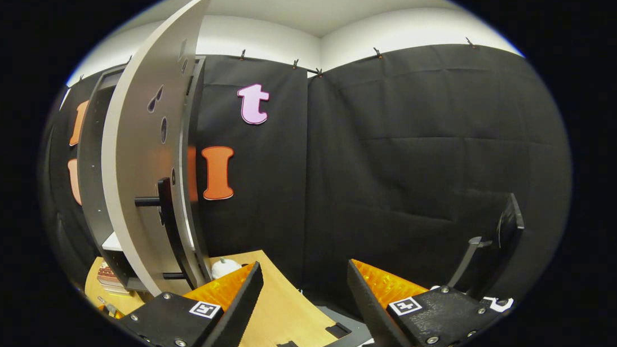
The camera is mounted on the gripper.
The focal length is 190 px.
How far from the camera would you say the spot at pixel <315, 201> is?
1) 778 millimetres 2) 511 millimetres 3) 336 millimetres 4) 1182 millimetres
4
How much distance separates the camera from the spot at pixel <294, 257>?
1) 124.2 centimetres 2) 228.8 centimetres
1
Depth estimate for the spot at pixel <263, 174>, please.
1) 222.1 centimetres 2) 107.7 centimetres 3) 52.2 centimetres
2
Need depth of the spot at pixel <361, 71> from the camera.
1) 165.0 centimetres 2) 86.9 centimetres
2
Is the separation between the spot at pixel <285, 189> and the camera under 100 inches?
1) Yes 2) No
1
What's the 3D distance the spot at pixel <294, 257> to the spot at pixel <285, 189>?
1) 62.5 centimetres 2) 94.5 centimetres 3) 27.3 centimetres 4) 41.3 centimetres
1
